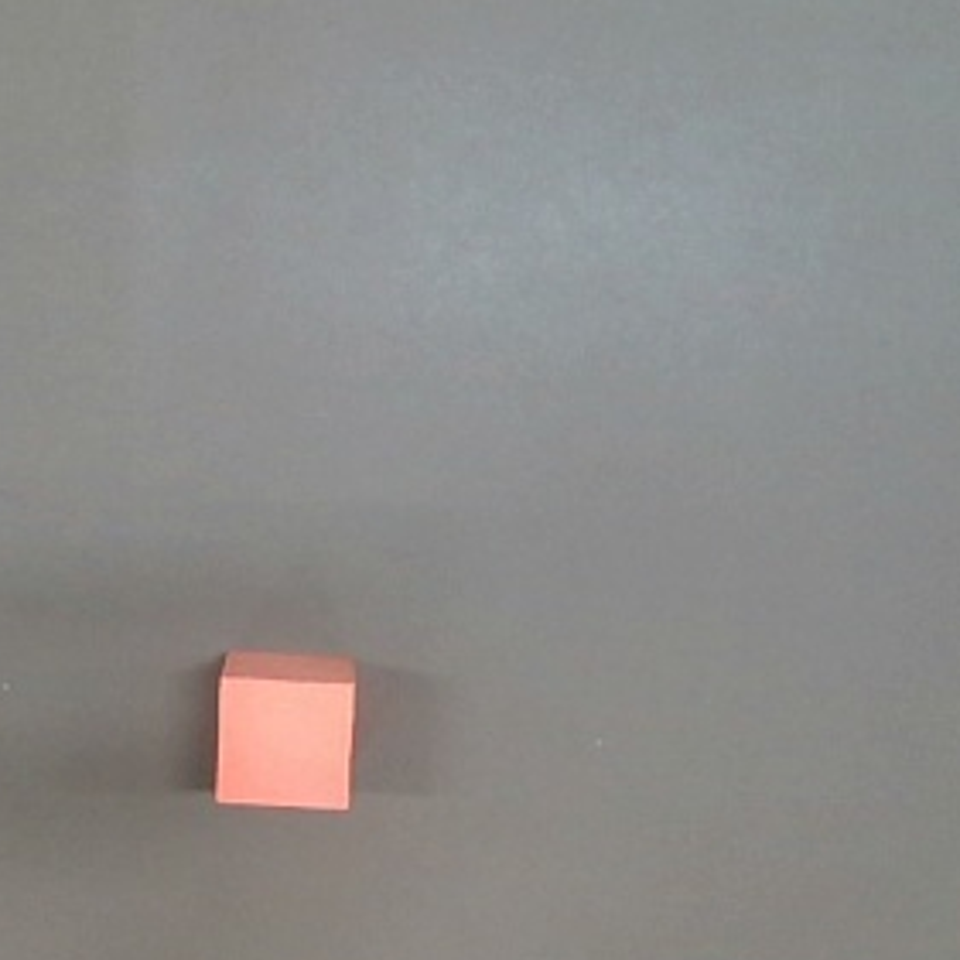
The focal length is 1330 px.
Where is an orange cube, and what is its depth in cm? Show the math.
Location: (288, 736)
Edges: (213, 726), (356, 735)
Size in the image = √((356 - 213)² + (735 - 726)²) = 143 px
True size ≈ 6.6 cm
Distance from the camera = focal length · true size / size in the image = 1330 · 6.6 / 143 = 61.4 cm
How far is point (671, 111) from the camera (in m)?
0.621
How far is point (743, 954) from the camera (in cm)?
68.6
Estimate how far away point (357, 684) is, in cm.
66.3
